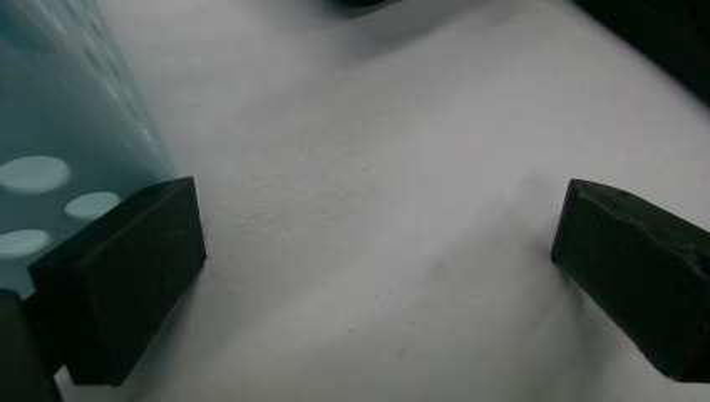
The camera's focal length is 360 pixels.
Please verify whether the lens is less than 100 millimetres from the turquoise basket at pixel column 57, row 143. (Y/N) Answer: Y.
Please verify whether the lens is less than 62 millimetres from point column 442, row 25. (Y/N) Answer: N.
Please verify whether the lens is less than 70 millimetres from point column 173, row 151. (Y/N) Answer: N.
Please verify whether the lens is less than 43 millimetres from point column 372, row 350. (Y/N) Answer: N.
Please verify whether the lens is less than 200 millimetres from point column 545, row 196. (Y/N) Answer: Y.
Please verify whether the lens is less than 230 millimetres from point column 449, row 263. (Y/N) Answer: Y.
